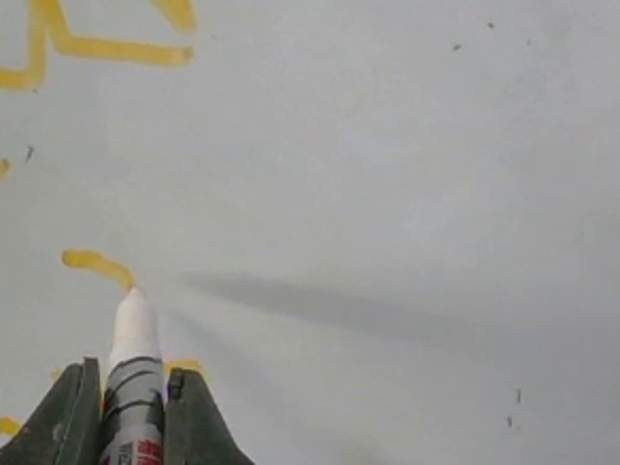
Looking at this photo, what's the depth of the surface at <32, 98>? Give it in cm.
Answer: Roughly 17.8 centimeters.
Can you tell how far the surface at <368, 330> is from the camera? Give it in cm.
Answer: Somewhere near 22.4 centimeters.
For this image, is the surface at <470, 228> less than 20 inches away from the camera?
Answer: Yes
